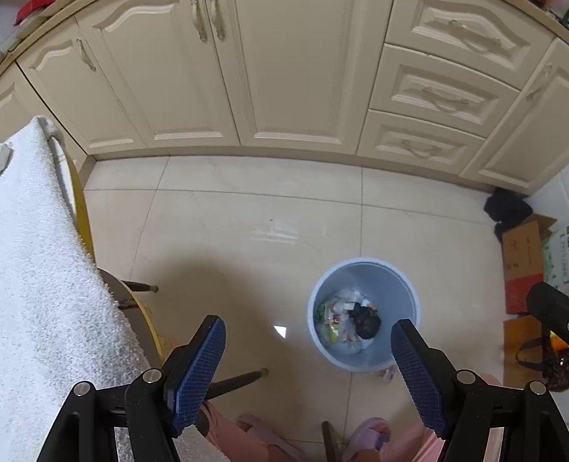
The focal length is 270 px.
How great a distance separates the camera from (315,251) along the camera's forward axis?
0.843 metres

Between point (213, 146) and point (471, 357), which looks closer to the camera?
point (471, 357)

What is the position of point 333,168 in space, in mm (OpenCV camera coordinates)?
(175, -229, 961)

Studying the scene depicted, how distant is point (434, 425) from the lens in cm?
5.8

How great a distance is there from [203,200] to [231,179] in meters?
0.123

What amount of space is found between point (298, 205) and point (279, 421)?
684 mm

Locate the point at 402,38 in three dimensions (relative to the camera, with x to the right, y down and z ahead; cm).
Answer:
(24.5, -43.6, 45.1)

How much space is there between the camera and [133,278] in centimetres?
83.5

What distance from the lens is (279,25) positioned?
1.589ft

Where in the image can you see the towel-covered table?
(44,295)

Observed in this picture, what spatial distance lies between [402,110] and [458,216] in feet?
1.572

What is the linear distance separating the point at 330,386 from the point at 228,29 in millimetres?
968

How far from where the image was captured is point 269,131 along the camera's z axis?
84.6 cm

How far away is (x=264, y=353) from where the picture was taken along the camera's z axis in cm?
72.9

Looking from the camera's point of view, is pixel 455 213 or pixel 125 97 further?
pixel 455 213

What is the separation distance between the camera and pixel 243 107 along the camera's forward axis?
0.753 metres

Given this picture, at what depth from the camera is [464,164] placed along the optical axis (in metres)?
0.782
